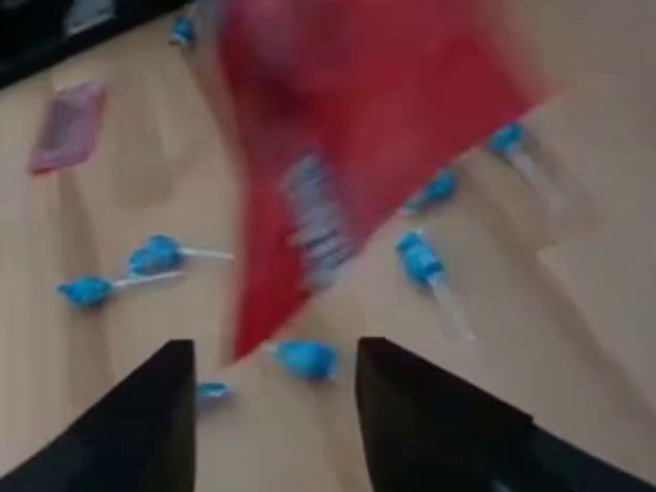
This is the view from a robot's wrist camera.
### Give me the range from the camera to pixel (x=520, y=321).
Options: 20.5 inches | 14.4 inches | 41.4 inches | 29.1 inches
14.4 inches

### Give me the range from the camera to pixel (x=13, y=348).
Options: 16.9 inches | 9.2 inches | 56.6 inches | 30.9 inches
16.9 inches

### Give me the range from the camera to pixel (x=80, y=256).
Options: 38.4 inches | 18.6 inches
18.6 inches

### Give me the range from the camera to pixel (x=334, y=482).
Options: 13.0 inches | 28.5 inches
13.0 inches

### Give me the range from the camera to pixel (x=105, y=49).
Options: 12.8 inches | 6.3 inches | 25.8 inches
25.8 inches

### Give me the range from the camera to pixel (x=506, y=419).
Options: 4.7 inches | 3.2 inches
3.2 inches

